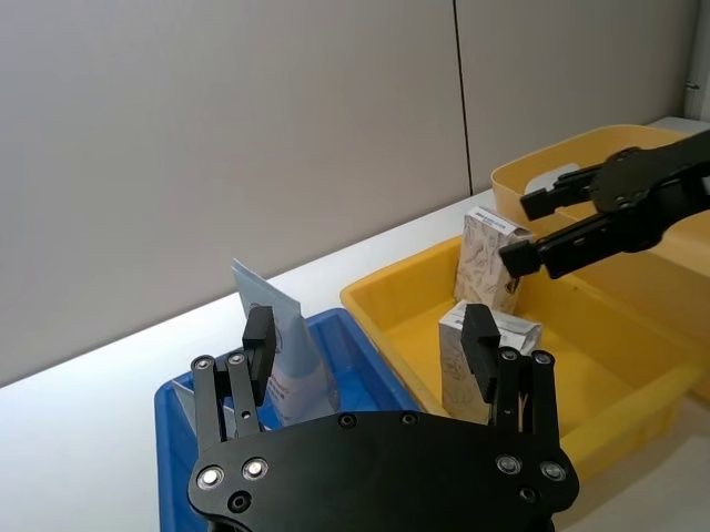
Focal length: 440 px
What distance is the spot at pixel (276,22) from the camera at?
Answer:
From where the picture was taken, the spot at pixel (276,22) is about 20.3 in away.
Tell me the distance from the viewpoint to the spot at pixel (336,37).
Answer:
Seen from the camera, the spot at pixel (336,37) lies at a depth of 21.9 in.
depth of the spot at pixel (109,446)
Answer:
The estimated depth of the spot at pixel (109,446) from the camera is 16.2 in.
